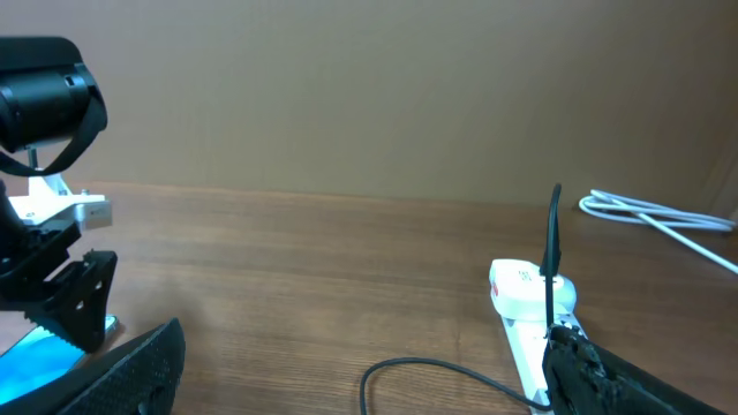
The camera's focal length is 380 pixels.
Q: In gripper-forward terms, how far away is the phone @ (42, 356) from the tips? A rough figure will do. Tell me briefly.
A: Around 6 in forward.
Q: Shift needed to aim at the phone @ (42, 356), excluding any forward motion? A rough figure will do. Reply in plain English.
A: 11 in to the left and 7 in down to line up with the phone @ (42, 356).
